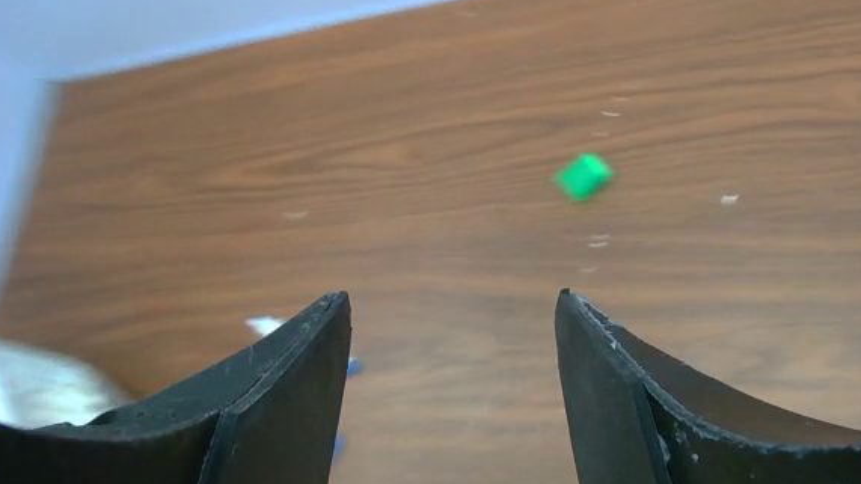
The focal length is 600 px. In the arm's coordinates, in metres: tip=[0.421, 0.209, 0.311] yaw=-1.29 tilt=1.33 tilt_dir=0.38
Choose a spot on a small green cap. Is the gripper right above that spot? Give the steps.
Small green cap: pixel (588, 172)
Spot straight below the gripper: (614, 428)
Error right in the picture ≈ 0.004 m
Error up in the picture ≈ 0.177 m
Picture right, in the arm's axes = (cos(yaw), sin(yaw)) = (cos(-1.29), sin(-1.29)) = (0.277, -0.961)
Picture up, in the arm's axes = (-sin(yaw), cos(yaw)) = (0.961, 0.277)
Move = error right × picture right + error up × picture up = 0.004 × (0.277, -0.961) + 0.177 × (0.961, 0.277) = (0.171, 0.045) m
Goal = tip + move = (0.421, 0.209) + (0.171, 0.045) = (0.592, 0.254) m
Distance to move = √(0.171² + 0.045²) = 0.177 m
Lined up (within 0.02 m)? 0.177 ≥ 0.02, so no
